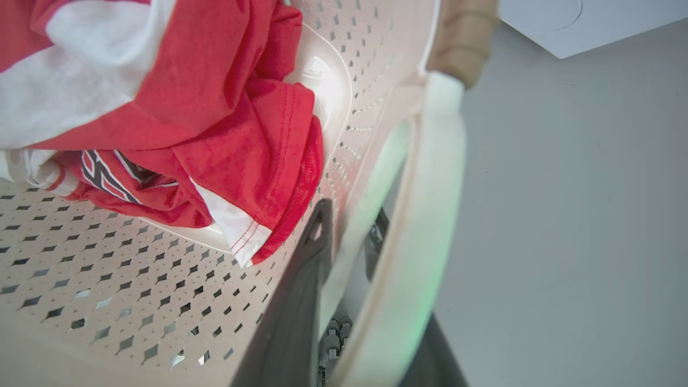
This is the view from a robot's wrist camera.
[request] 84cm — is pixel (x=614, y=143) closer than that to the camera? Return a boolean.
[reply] true
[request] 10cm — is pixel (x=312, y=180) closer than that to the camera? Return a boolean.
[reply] false
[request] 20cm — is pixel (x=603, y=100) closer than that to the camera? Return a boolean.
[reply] false
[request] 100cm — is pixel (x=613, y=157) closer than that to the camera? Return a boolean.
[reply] true
